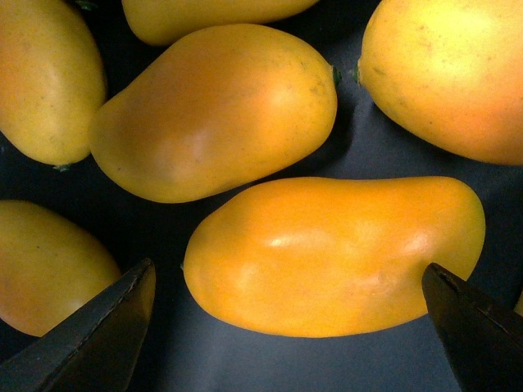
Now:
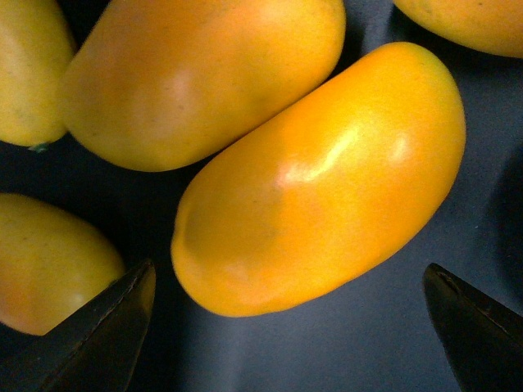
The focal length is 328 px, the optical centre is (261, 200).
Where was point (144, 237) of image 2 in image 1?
[143, 256]
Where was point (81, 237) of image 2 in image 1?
[87, 250]
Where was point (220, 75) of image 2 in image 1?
[233, 142]
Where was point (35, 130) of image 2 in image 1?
[63, 153]
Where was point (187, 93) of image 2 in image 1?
[204, 151]
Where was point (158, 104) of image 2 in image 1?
[179, 155]
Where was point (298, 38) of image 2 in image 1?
[297, 121]
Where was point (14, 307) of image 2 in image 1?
[18, 307]
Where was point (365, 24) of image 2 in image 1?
[354, 103]
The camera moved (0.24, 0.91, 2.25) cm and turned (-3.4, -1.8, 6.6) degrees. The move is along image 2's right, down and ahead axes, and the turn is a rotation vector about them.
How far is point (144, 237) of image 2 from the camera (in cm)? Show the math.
In image 1: (143, 256)
Lens distortion: small
Without the rotation = (143, 256) rotated by (3.4, 1.8, -6.6) degrees = (161, 248)
Disparity in x = 161 - 144 = 17 px
Pixels from centre = 161 - 261 = -100 px
Depth = (focal length * move right - pixels from centre * move ahead) / disparity = (328 * 0.24 - (-100) * 2.25) / 17 = (78.72 - (-225)) / 17 = 303.72 / 17 = 17.9 cm
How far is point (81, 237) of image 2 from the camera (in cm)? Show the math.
In image 1: (87, 250)
Lens distortion: small
Without the rotation = (87, 250) rotated by (3.4, 1.8, -6.6) degrees = (107, 248)
Disparity in x = 107 - 81 = 26 px
Pixels from centre = 107 - 261 = -154 px
Depth = (focal length * move right - pixels from centre * move ahead) / disparity = (328 * 0.24 - (-154) * 2.25) / 26 = (78.72 - (-346.5)) / 26 = 425.22 / 26 = 16.4 cm
